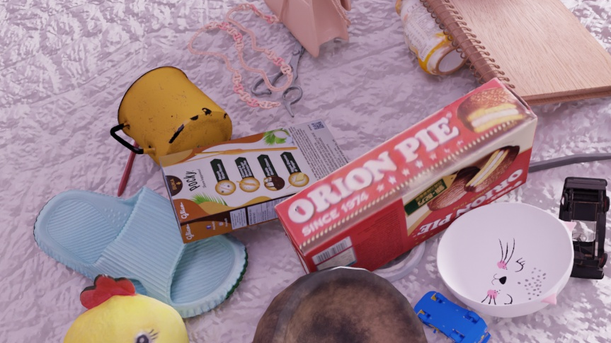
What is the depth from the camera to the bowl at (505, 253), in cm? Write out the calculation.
Opposite edges: (436, 259), (574, 259)
Physical size across the line of sight ~ 12.5 cm
Size in pixels = 574 - 436 = 138 px
Focal length ~ 650 px
Depth = focal length * physical size / size in pixels = 650 * 12.5 / 138 = 58.9 cm
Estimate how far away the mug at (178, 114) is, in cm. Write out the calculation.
Opposite edges: (143, 74), (217, 144)
Physical size across the line of sight ~ 11.6 cm
Size in pixels = sqrt((217 - 143)**2 + (144 - 74)**2) = 102 px
Depth = focal length * physical size / size in pixels = 650 * 11.6 / 102 = 73.9 cm
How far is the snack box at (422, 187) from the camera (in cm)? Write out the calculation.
Opposite edges: (296, 255), (535, 114)
Physical size across the line of sight ~ 25.8 cm
Size in pixels = sqrt((535 - 296)**2 + (255 - 114)**2) = 277 px
Depth = focal length * physical size / size in pixels = 650 * 25.8 / 277 = 60.5 cm
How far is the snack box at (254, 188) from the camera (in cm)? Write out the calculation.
Opposite edges: (170, 201), (346, 157)
Physical size across the line of sight ~ 19.1 cm
Size in pixels = sqrt((346 - 170)**2 + (201 - 157)**2) = 181 px
Depth = focal length * physical size / size in pixels = 650 * 19.1 / 181 = 68.6 cm
